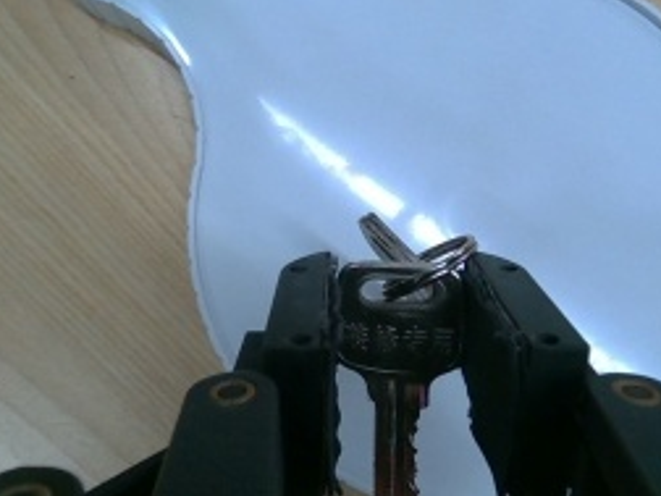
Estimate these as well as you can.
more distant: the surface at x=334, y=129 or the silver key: the surface at x=334, y=129
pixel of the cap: not found
